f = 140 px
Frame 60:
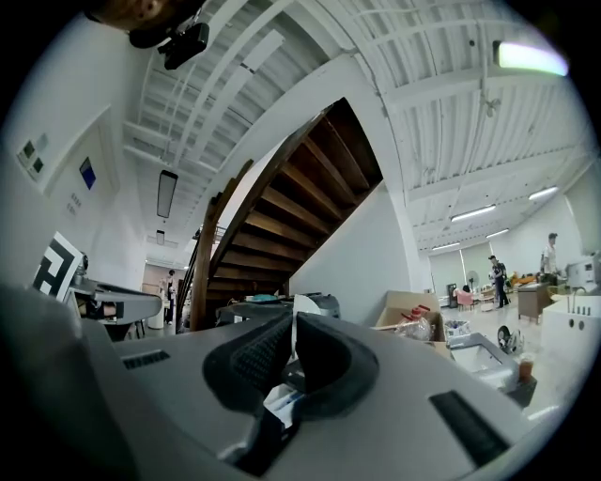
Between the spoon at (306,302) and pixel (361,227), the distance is 185 centimeters.
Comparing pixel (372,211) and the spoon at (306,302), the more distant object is pixel (372,211).
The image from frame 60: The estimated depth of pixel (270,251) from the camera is 168 centimeters.
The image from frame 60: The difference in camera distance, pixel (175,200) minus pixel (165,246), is -167 centimeters.
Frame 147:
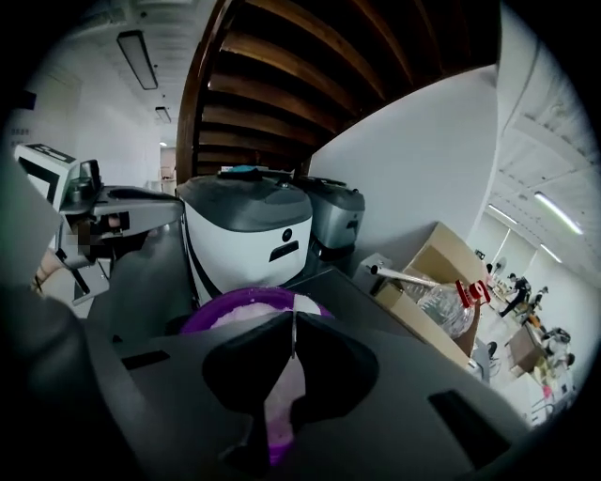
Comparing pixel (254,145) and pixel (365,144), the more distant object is pixel (254,145).
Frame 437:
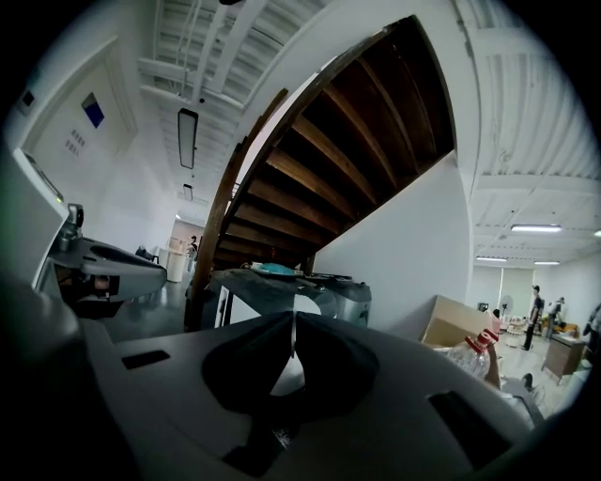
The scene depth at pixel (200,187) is 311 centimeters.
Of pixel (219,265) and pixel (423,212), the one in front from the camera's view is pixel (423,212).
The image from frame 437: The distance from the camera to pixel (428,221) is 102 centimeters.
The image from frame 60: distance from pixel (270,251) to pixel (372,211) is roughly 140 centimeters
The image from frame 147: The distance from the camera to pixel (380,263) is 94 centimeters.
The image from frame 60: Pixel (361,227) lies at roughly 176 centimeters from the camera.
